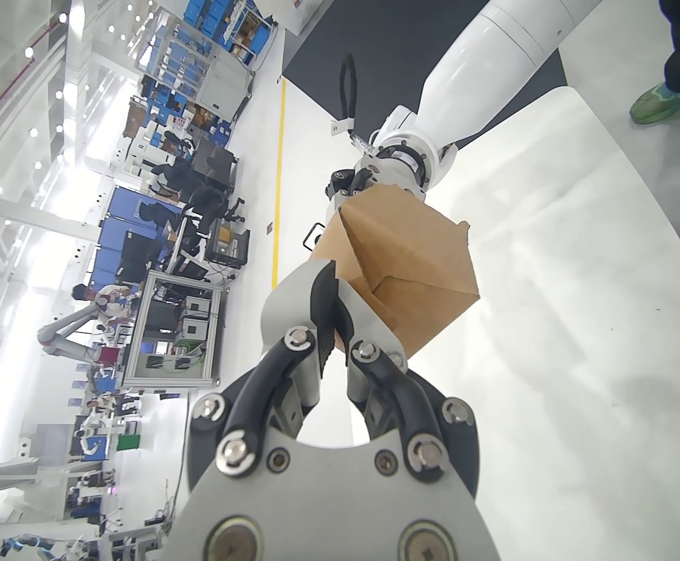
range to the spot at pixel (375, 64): 82.6 cm
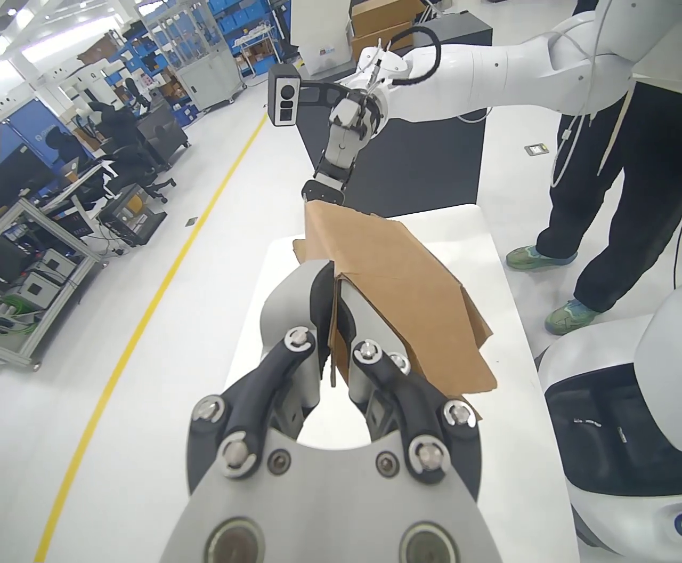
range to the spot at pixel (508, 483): 32.6 cm
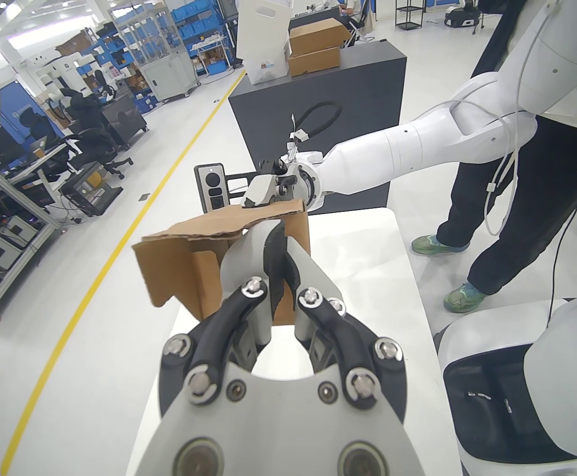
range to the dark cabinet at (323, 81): 84.8 cm
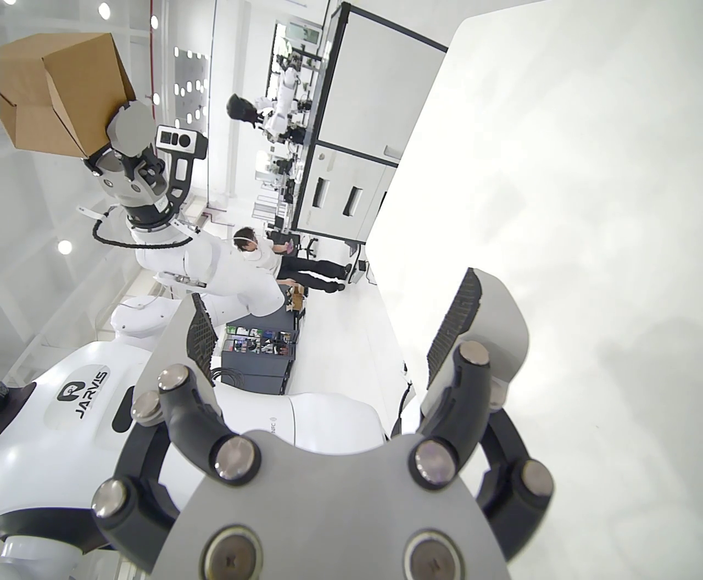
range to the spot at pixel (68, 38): 19.2 cm
